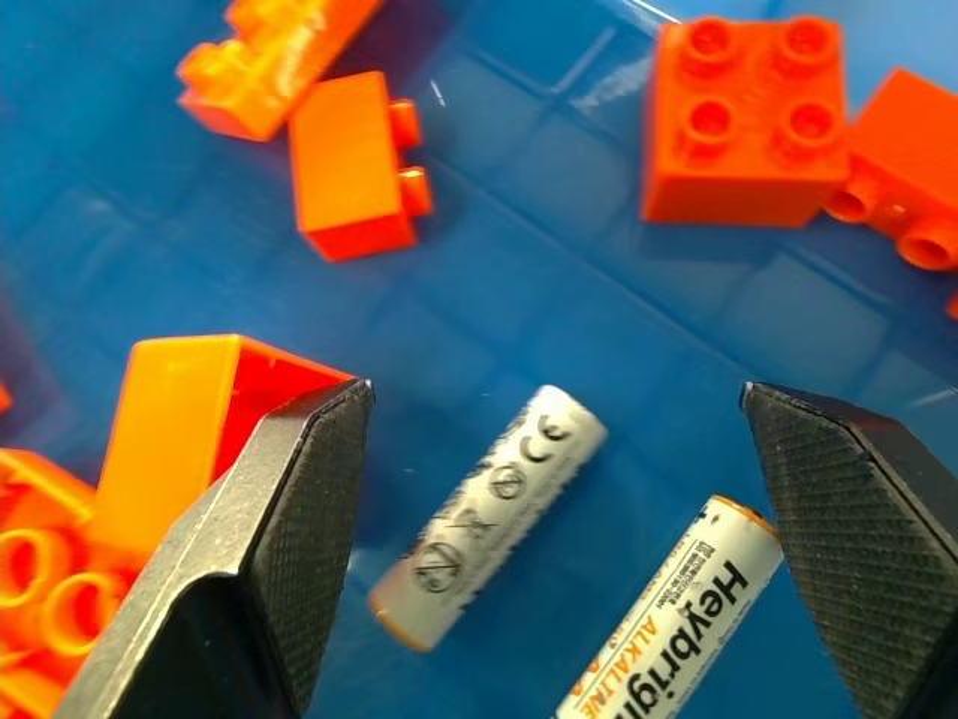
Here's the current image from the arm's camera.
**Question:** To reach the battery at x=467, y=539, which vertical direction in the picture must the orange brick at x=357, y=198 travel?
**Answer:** down

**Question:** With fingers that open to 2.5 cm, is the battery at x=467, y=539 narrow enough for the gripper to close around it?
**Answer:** yes

